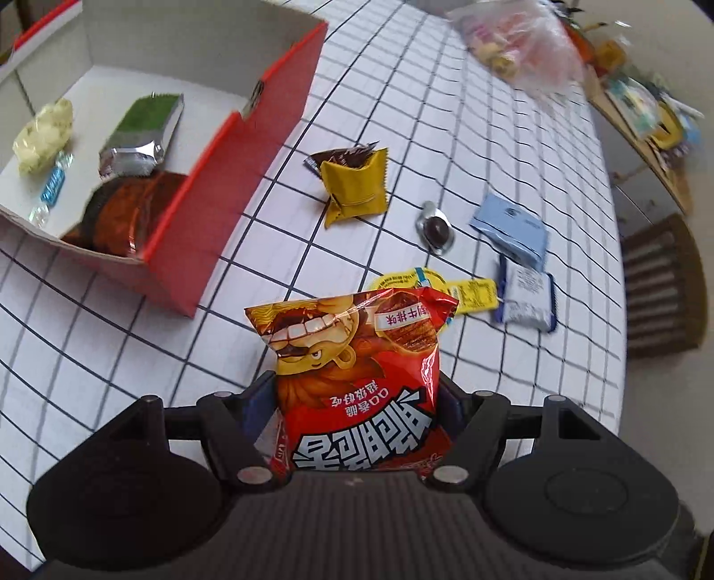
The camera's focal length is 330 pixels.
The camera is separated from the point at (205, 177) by 134 millimeters.
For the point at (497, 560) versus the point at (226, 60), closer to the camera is the point at (497, 560).
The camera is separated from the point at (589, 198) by 401 millimeters.
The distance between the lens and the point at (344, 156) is 240 millimeters.
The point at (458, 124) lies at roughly 339 millimeters from the camera.
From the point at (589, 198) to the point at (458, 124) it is 252 millimeters.
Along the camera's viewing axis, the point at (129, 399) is 179 millimeters out.
